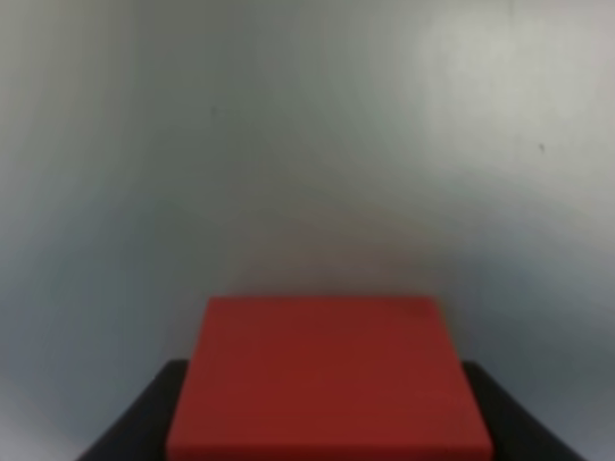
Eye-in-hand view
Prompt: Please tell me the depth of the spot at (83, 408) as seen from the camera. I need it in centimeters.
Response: Depth: 15.4 centimeters.

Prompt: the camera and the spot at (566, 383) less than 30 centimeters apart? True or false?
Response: True.

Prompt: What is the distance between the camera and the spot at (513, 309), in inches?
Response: Roughly 5.2 inches.

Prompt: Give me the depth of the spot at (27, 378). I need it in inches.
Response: It's about 6.0 inches away.

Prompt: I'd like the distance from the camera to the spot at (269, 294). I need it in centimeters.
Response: Somewhere near 13.8 centimeters.

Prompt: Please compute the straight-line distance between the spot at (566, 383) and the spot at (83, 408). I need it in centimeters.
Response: Somewhere around 10.2 centimeters.

